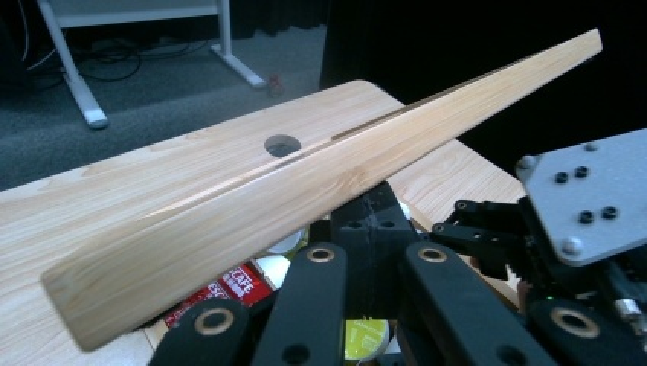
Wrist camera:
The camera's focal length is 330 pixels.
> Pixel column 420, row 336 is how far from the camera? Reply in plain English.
Somewhere near 69 mm.
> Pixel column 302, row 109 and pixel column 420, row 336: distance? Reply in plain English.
Estimated: 476 mm.
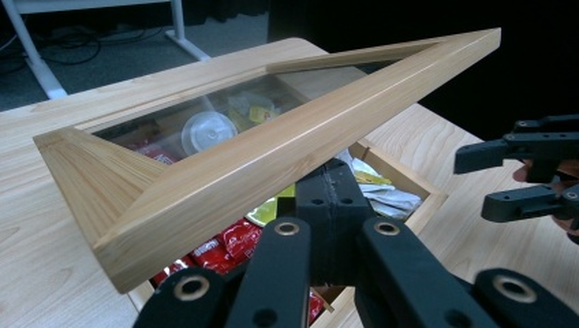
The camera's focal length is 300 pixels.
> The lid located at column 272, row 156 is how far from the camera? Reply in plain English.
Somewhere near 81 mm.
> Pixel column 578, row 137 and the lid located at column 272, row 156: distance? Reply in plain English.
Estimated: 267 mm.
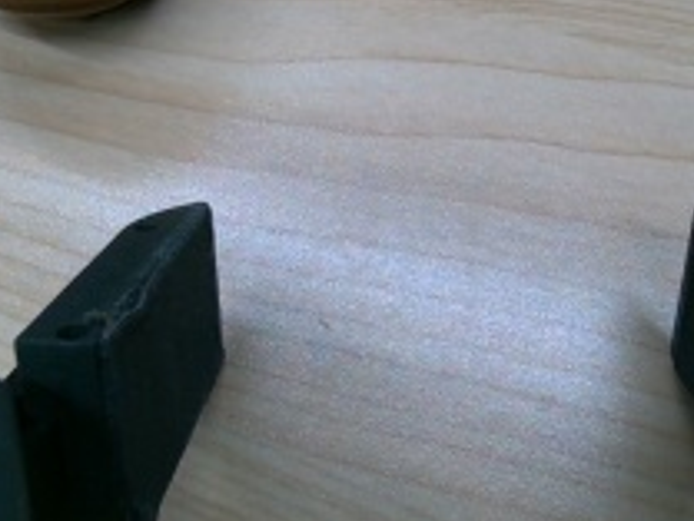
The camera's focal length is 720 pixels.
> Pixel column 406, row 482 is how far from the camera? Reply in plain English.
Somewhere near 97 mm.
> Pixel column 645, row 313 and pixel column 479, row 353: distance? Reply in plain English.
Estimated: 26 mm.
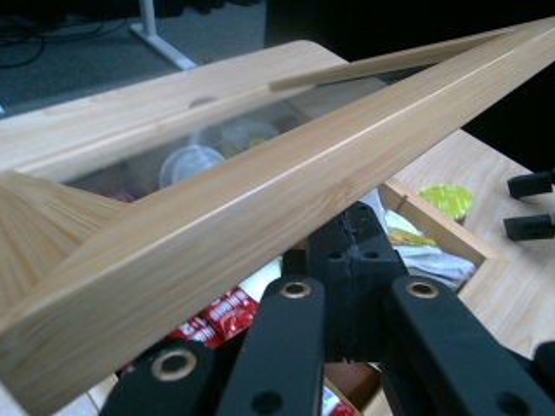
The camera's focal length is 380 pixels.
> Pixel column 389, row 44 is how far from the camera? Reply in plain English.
Somewhere near 987 mm.
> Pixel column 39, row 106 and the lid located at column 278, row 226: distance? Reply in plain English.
Estimated: 1627 mm.
